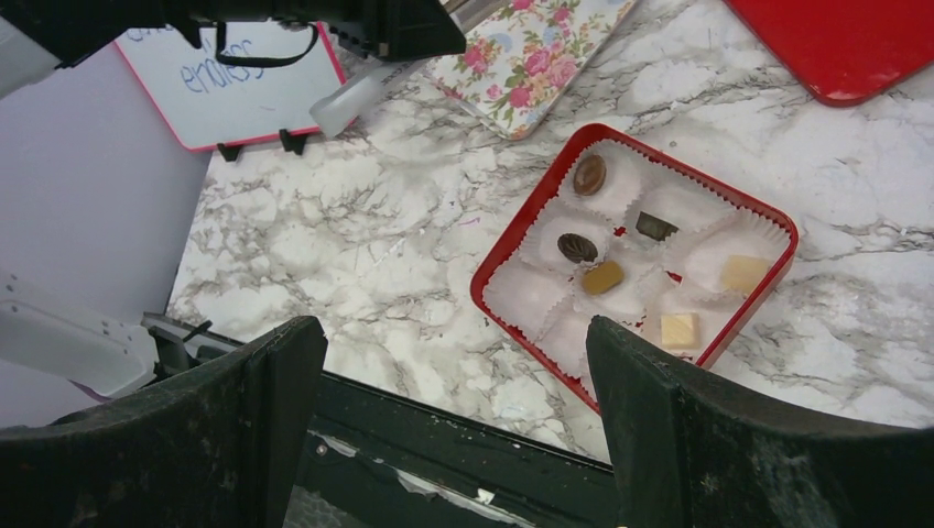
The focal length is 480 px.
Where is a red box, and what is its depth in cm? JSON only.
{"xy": [595, 132], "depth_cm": 40.1}
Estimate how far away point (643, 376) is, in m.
0.099
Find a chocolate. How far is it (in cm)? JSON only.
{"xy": [592, 169], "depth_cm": 42.0}
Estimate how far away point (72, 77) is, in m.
0.674
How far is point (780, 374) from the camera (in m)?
0.335
